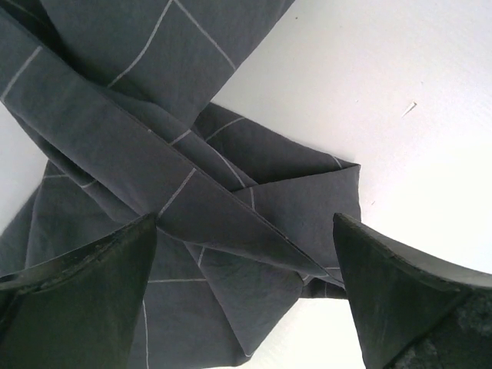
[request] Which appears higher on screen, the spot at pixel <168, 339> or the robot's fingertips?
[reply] In the image, the robot's fingertips appear higher than the spot at pixel <168, 339>.
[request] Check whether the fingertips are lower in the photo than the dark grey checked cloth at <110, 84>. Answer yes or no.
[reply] Yes.
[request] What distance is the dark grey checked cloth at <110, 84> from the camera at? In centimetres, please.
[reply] Depth: 15.1 centimeters.
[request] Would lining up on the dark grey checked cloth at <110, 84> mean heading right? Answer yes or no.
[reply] No.
